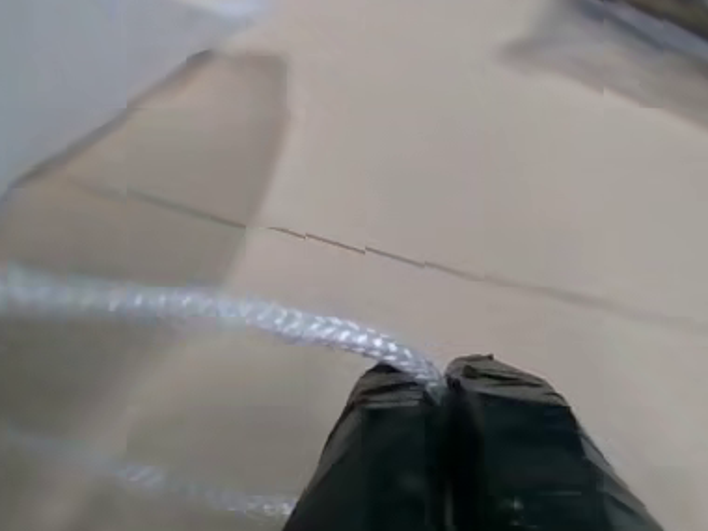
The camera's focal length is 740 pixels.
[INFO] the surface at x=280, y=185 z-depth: 199 millimetres
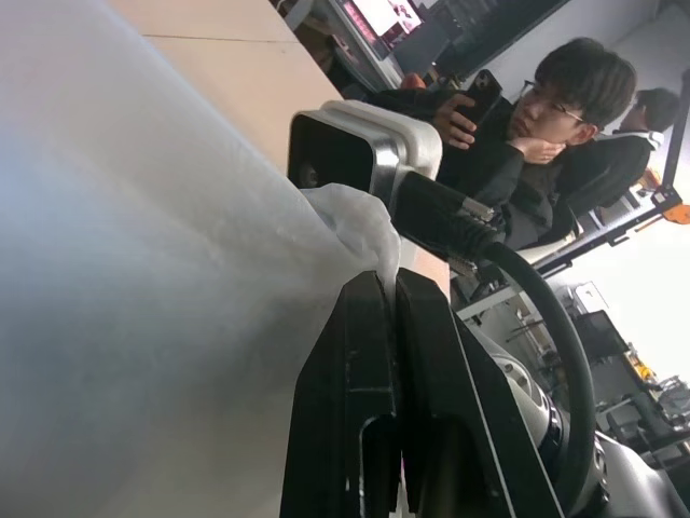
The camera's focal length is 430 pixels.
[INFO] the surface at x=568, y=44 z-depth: 891 millimetres
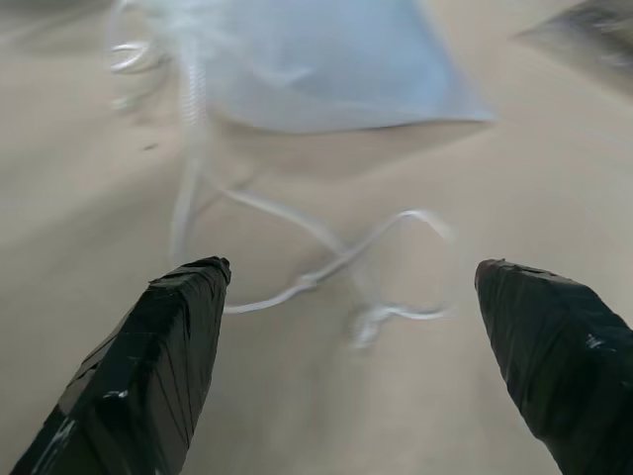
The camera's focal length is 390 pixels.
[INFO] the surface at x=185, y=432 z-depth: 70 millimetres
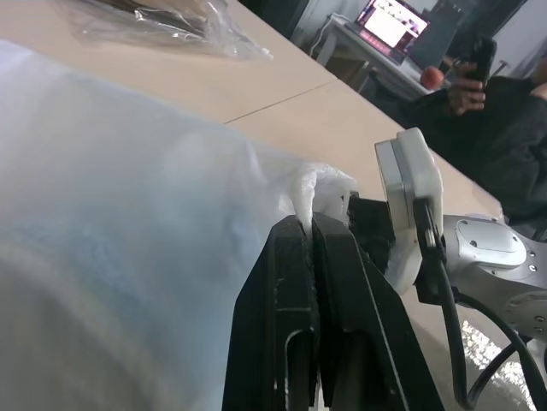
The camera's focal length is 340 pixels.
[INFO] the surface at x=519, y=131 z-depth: 864 millimetres
